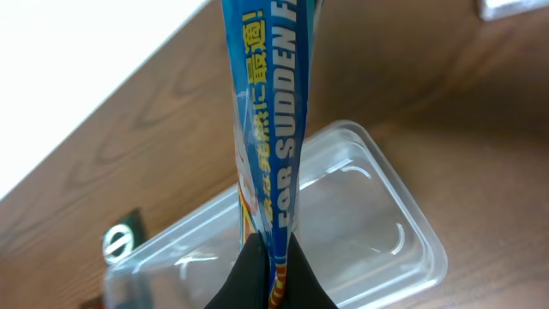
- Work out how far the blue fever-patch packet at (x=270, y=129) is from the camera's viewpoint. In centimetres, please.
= 7.0
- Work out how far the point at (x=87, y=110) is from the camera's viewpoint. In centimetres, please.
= 50.7
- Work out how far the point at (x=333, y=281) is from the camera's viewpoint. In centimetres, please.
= 29.8
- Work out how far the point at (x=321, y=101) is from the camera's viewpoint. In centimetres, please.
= 34.2
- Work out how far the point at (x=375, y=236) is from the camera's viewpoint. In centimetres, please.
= 28.9
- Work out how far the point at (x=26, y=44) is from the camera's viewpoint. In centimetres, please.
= 36.6
